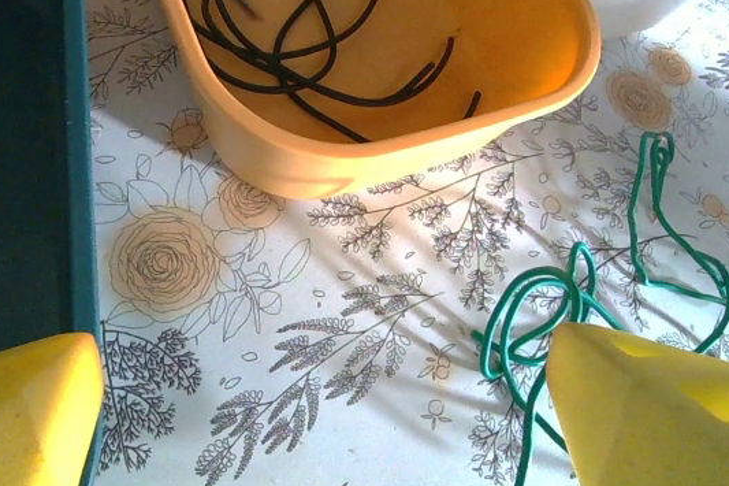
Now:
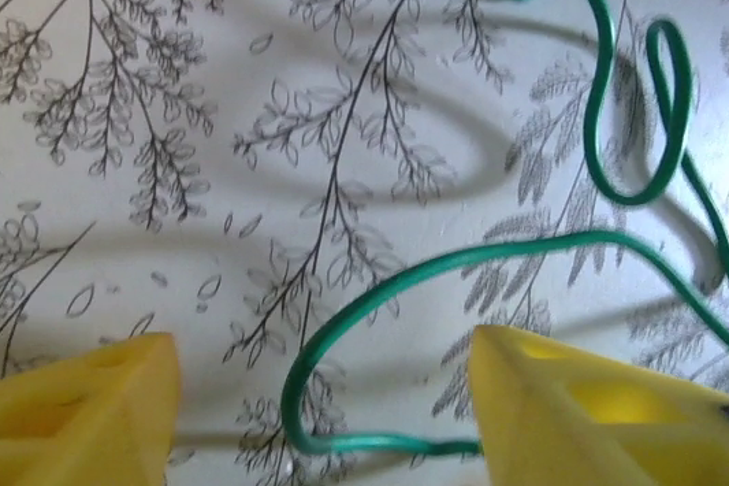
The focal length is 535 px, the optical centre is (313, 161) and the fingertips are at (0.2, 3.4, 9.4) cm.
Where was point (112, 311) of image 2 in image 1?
[439, 333]
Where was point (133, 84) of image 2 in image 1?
[477, 244]
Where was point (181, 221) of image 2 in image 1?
[478, 310]
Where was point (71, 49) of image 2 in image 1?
[457, 218]
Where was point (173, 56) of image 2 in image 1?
[496, 240]
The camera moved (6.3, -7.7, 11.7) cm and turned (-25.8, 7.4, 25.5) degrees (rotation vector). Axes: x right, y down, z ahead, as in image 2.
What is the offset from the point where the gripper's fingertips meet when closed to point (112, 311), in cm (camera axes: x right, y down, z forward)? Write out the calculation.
In image 1: (439, 333)
Lens distortion: small
Corrected for the turn = (439, 333) rotated by (25.8, -7.4, -25.5) degrees = (374, 40)
Shift in y = 40 - 311 = -271 px
Pixels from centre = 40 - 161 = -121 px
Depth = (focal length * move down - pixels from centre * move ahead) / shift = (535 * (-7.7) - (-121) * 11.7) / (-271) = (-4119.5 - (-1415.7)) / (-271) = -2703.8 / (-271) = 10.0 cm
Right of the camera = (x - centre x) * depth / focal length = (112 - 313) * 10.0 / 535 = -3.8 cm
Down from the camera = (y - centre y) * depth / focal length = (311 - 161) * 10.0 / 535 = 2.8 cm
From the fingertips = (right, down, depth) - fingertips = (-3.8, 2.8, 10.0) - (0.2, 3.4, 9.4) = (-4.0, -0.6, 0.6) cm
Between the fingers? maybe
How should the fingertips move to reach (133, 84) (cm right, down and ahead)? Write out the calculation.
In image 1: (477, 244)
Lens distortion: small
Corrected for the turn = (477, 244) rotated by (25.8, -7.4, -25.5) degrees = (378, -61)
Shift in x = 378 - 133 = 245 px
Pixels from centre = 378 - 313 = 65 px
Depth = (focal length * move right - pixels from centre * move ahead) / shift = (535 * 6.3 - 65 * 11.7) / 245 = (3370.5 - 760.5) / 245 = 2610 / 245 = 10.7 cm
Right of the camera = (x - centre x) * depth / focal length = (133 - 313) * 10.7 / 535 = -3.6 cm
Down from the camera = (y - centre y) * depth / focal length = (84 - 161) * 10.7 / 535 = -1.5 cm
From the fingertips = (right, down, depth) - fingertips = (-3.6, -1.5, 10.7) - (0.2, 3.4, 9.4) = (-3.8, -4.9, 1.3) cm
Between the fingers? no
